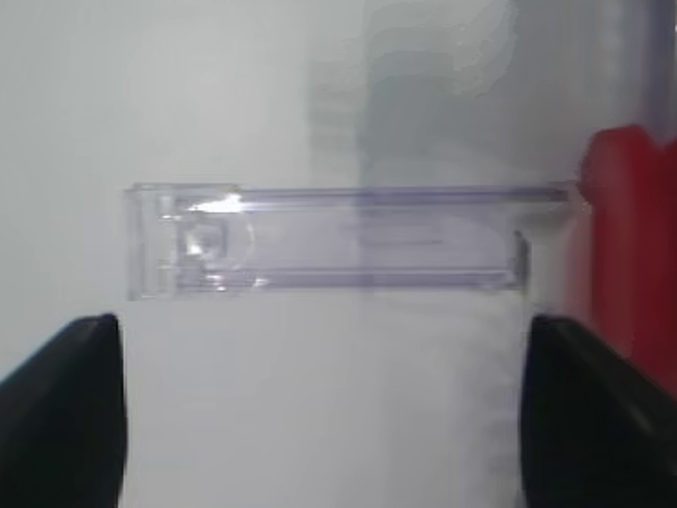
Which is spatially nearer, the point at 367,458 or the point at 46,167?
the point at 46,167

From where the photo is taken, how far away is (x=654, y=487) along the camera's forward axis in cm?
8.3

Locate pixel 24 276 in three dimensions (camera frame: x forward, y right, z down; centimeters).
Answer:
(31.2, -10.9, 0.8)

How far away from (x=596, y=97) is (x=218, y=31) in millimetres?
123

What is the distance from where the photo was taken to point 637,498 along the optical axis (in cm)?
8.7

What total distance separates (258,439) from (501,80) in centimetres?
15.1

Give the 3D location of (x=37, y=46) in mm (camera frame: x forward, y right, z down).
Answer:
(288, -100, -69)

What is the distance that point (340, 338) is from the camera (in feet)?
1.02

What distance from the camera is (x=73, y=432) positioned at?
3.91 inches

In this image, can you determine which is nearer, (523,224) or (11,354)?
(523,224)

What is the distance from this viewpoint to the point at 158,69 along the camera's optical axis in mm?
288

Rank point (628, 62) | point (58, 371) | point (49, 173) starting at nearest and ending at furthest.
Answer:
point (58, 371) → point (628, 62) → point (49, 173)

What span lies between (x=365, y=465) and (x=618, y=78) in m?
0.16

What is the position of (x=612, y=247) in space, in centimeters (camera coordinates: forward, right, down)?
(23.3, 7.0, -0.2)

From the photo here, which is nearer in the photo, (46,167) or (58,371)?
(58,371)

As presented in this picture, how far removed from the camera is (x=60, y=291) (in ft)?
1.03

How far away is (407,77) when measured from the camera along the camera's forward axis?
284mm

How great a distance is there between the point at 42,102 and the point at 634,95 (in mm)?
194

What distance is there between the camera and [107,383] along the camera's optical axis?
0.367 ft

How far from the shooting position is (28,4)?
0.933 ft

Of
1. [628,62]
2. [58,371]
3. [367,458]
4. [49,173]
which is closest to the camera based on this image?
[58,371]

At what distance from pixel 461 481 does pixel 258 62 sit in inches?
6.37

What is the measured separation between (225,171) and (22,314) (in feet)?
0.29
